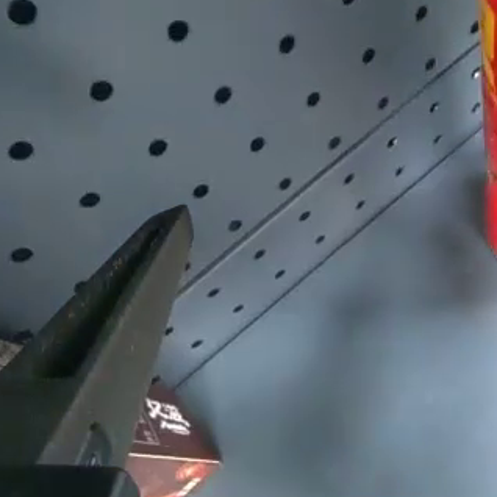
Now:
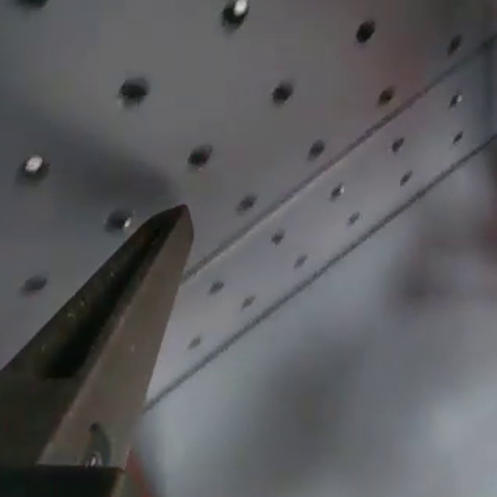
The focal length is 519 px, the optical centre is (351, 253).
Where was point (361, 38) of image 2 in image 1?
[312, 103]
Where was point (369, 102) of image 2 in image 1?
[324, 146]
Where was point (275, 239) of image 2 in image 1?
[259, 255]
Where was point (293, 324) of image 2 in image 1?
[276, 326]
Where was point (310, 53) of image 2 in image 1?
[277, 114]
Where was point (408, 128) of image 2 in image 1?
[358, 165]
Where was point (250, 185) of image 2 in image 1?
[237, 212]
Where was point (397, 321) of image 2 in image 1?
[360, 317]
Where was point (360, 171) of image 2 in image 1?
[322, 198]
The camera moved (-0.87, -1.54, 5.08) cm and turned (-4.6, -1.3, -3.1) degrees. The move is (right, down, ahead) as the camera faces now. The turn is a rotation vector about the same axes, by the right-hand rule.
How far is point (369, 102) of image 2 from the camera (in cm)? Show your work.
Same point in image 1: (324, 146)
Lens distortion: small
Without the rotation = (324, 146) rotated by (4.6, 1.3, 3.1) degrees = (342, 101)
Shift in x = 342 - 369 = -27 px
Pixels from centre = 342 - 351 = -9 px
Depth = (focal length · move right - pixels from centre · move ahead) / shift = (519 · (-0.87) - (-9) · 5.08) / (-27) = (-451.53 - (-45.72)) / (-27) = -405.81 / (-27) = 15.0 cm
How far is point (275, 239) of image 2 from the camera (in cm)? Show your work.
Same point in image 1: (259, 255)
Lens distortion: small
Without the rotation = (259, 255) rotated by (4.6, 1.3, 3.1) degrees = (272, 209)
Shift in y = 209 - 239 = -30 px
Pixels from centre = 209 - 253 = -44 px
Depth = (focal length · move down - pixels from centre · move ahead) / shift = (519 · (-1.54) - (-44) · 5.08) / (-30) = (-799.26 - (-223.52)) / (-30) = -575.74 / (-30) = 19.2 cm
